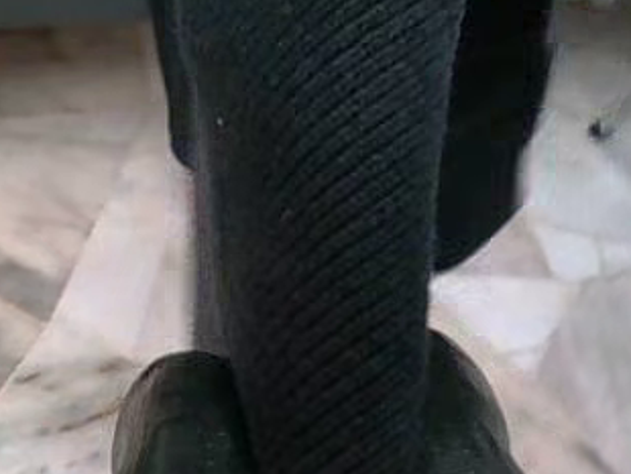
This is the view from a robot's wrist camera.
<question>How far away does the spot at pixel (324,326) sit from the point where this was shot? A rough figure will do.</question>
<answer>around 0.06 meters</answer>
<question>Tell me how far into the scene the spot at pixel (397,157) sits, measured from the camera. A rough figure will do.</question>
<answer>around 0.06 meters</answer>
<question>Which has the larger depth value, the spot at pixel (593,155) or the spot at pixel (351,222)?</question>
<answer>the spot at pixel (593,155)</answer>
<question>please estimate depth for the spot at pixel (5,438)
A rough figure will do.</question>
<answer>around 0.84 meters</answer>
